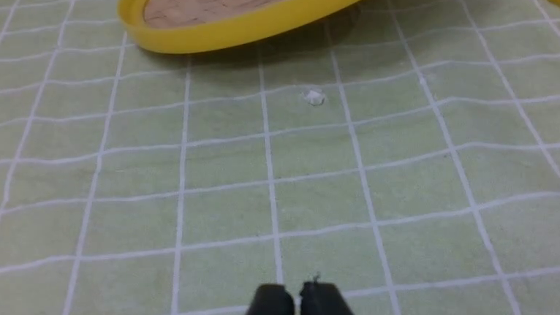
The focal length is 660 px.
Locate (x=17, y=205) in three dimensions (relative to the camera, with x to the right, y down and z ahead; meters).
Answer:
(-0.138, 0.025, 0.348)

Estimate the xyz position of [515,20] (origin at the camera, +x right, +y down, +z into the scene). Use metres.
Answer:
(0.155, -0.090, 0.438)

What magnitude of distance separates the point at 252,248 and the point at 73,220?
97mm

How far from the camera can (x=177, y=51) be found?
399 millimetres

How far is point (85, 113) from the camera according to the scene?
1.333ft

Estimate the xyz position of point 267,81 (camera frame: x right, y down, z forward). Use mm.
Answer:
(-8, -48, 416)

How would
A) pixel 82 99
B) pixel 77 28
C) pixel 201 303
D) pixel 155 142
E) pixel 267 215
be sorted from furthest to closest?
pixel 77 28 > pixel 82 99 > pixel 155 142 > pixel 267 215 > pixel 201 303

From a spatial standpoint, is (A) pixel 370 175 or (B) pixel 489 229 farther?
(A) pixel 370 175

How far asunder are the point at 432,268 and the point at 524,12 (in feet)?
0.764

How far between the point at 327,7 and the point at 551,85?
140 millimetres

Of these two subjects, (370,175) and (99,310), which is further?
(370,175)

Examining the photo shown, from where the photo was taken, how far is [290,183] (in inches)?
13.50

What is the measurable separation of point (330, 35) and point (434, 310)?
230mm

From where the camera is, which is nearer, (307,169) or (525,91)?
(307,169)

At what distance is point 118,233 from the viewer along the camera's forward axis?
327mm

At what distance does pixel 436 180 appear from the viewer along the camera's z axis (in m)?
0.332

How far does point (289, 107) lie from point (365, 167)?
7.0cm

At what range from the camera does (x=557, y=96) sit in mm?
374

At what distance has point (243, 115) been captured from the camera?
0.391 m

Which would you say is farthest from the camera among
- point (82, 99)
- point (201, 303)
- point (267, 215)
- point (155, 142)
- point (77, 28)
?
point (77, 28)

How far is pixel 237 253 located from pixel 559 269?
0.143 metres

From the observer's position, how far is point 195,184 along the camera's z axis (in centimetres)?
34.9

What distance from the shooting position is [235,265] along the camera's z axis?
30.4cm
